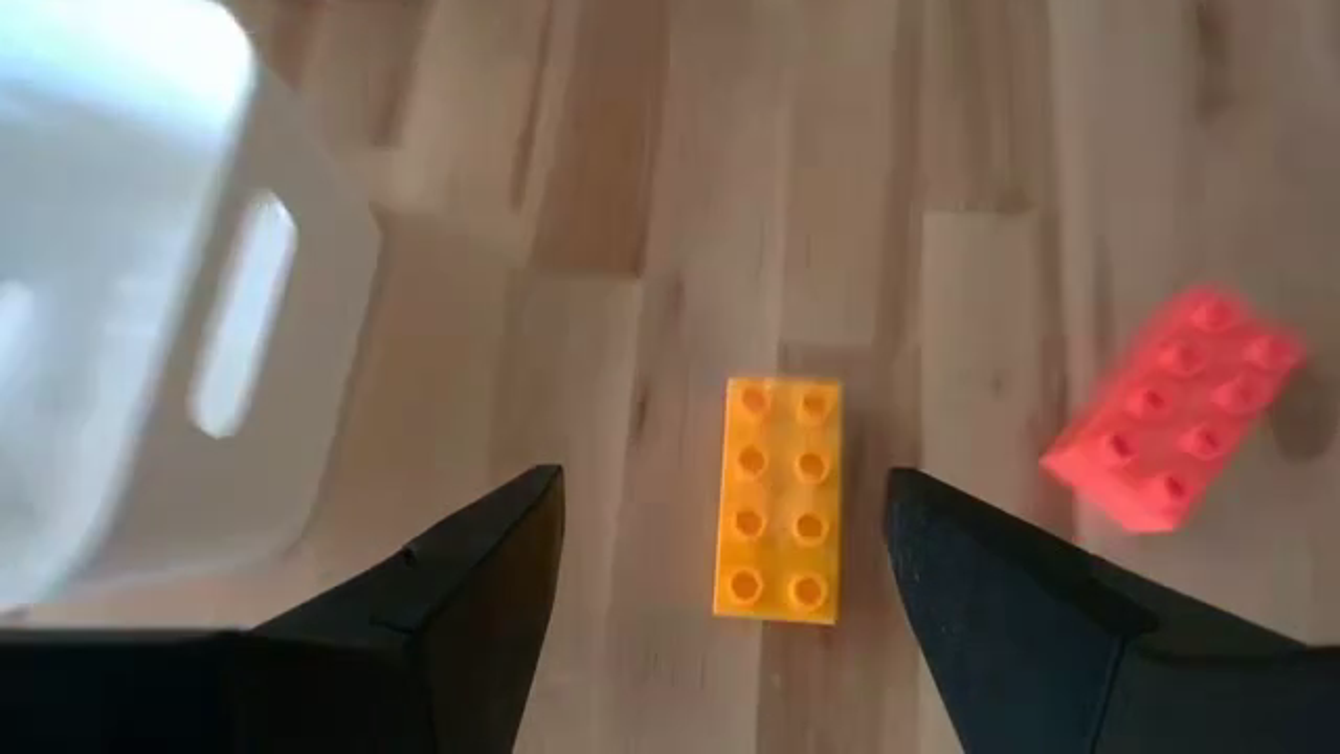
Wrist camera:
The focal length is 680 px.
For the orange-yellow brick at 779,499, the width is 3.1 cm.
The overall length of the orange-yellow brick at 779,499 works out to 6.3 cm.
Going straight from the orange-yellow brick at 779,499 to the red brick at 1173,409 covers 10.5 cm.
